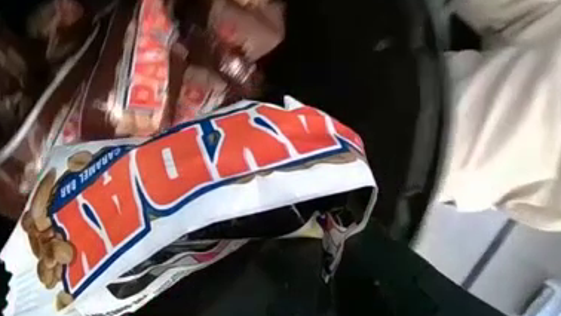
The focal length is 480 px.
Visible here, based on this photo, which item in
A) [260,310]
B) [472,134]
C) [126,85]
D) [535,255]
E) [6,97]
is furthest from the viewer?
[535,255]

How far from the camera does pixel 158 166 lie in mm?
110

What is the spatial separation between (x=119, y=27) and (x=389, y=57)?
0.094 meters

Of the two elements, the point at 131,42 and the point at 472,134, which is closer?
the point at 131,42

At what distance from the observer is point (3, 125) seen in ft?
0.572

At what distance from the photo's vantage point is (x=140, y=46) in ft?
0.502

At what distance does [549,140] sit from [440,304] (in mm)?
611

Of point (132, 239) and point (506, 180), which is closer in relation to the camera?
point (132, 239)

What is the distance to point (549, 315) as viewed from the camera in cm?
197.0

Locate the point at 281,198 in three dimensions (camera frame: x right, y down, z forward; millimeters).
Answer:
(0, 8, 100)

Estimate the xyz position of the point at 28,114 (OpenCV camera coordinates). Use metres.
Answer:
(-0.093, -0.016, 0.172)

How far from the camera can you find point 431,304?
0.204ft

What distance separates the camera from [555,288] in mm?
1986

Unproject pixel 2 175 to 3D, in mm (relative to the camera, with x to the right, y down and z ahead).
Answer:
(-101, 6, 169)

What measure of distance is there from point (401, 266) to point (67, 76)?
0.464 feet

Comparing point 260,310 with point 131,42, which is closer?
point 260,310

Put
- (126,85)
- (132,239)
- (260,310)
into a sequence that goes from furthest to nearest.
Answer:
(126,85) → (132,239) → (260,310)

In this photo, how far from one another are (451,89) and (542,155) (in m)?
0.503

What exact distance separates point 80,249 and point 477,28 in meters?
0.657

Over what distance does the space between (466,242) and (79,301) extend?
1.813 m

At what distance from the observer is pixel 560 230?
63.9 centimetres

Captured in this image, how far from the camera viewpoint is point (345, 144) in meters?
0.109

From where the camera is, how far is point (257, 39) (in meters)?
0.172
